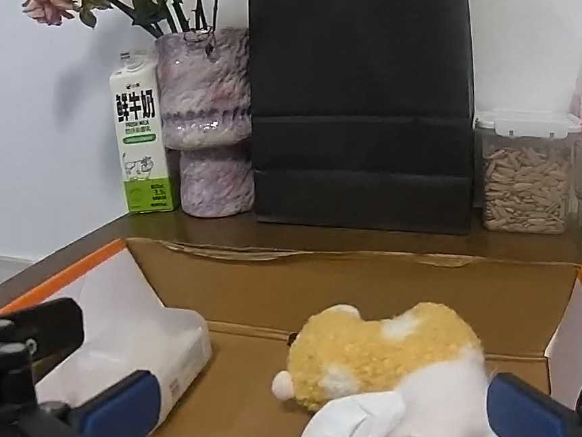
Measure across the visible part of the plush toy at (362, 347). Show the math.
Actual span ≈ 9.7 cm
Edge pixels: (287, 367), (465, 322)
Span in the image = √((465 − 287)² + (367 − 322)²) = 184 px
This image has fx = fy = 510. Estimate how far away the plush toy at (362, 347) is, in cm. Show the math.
Depth = focal length × actual span / span in the image = 510 × 9.7 / 184 = 26.9 cm
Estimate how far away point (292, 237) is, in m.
0.565
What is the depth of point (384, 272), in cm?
31.5
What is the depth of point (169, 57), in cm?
56.8
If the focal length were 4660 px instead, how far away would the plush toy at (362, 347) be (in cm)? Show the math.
Depth = focal length × actual span / span in the image = 4660 × 9.7 / 184 = 245.7 cm
